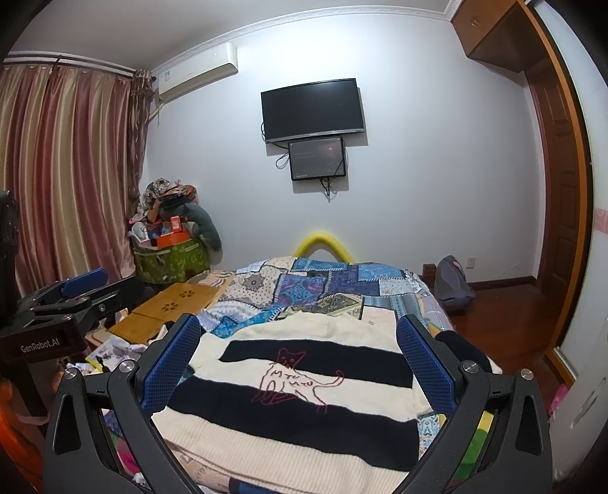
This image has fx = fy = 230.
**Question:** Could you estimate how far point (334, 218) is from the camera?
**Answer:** 173 cm

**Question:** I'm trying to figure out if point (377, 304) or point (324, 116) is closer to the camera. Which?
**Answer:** point (377, 304)

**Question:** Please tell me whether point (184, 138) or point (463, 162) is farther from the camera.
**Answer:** point (184, 138)

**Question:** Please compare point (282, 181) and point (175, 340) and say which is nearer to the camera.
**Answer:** point (175, 340)

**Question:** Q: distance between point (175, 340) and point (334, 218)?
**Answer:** 170 cm

